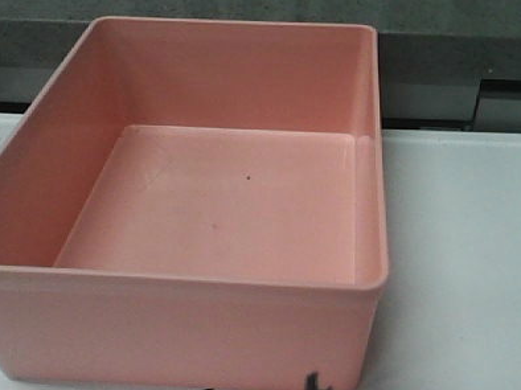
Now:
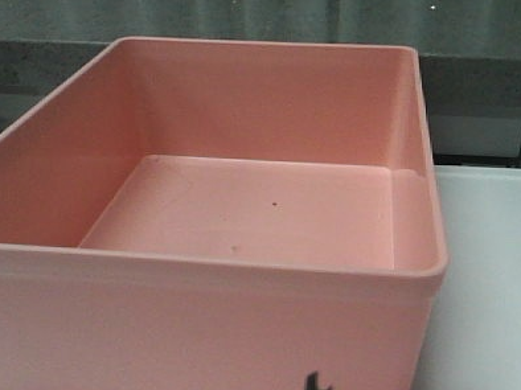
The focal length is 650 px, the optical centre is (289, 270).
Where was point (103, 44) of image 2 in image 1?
[81, 23]
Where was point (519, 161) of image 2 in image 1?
[472, 124]
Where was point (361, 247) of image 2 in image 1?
[326, 221]
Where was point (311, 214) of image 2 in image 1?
[282, 187]
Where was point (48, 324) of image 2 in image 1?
[64, 323]
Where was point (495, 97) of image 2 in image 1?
[449, 69]
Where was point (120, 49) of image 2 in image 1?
[99, 30]
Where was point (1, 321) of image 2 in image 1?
[25, 322]
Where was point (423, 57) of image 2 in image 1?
[382, 34]
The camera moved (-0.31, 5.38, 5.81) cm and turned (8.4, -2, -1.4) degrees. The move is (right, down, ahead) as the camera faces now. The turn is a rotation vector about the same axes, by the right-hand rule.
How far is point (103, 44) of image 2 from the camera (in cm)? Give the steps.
Match in image 1: (81, 23)
Lens distortion: small
With the camera's turn undone = (81, 23) rotated by (-8.4, 2, 1.4) degrees = (119, 124)
Disparity in y = 124 - 44 = 80 px
Pixels from centre = 124 - 270 = -146 px
Depth = (focal length · move down - pixels from centre · move ahead) / disparity = (650 · 5.38 - (-146) · 5.81) / 80 = (3497 - (-848.26)) / 80 = 4345.26 / 80 = 54.3 cm
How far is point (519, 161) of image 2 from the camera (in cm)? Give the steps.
Match in image 1: (472, 124)
Lens distortion: small
With the camera's turn undone = (472, 124) rotated by (-8.4, 2, 1.4) degrees = (495, 225)
Disparity in y = 225 - 161 = 64 px
Pixels from centre = 225 - 270 = -45 px
Depth = (focal length · move down - pixels from centre · move ahead) / disparity = (650 · 5.38 - (-45) · 5.81) / 64 = (3497 - (-261.45)) / 64 = 3758.45 / 64 = 58.7 cm
